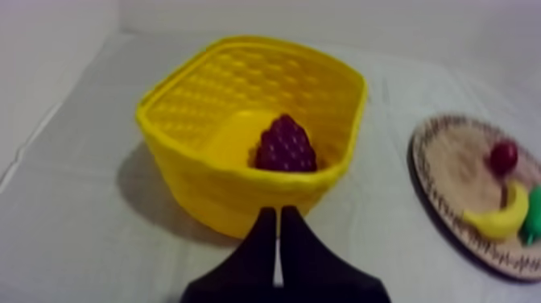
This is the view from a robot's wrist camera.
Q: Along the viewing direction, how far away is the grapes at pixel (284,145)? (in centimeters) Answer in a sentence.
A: Along the camera's viewing axis, the grapes at pixel (284,145) is 35.1 cm out.
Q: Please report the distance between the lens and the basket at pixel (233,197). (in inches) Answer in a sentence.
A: The depth of the basket at pixel (233,197) is 9.5 in.
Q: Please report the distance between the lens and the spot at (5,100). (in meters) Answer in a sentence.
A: The spot at (5,100) sits 0.304 m from the camera.
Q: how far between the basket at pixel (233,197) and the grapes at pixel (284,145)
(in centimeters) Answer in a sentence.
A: As the crow flies, the basket at pixel (233,197) to the grapes at pixel (284,145) is 12.6 cm.
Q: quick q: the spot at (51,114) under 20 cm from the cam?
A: No
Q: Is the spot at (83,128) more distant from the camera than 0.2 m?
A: Yes
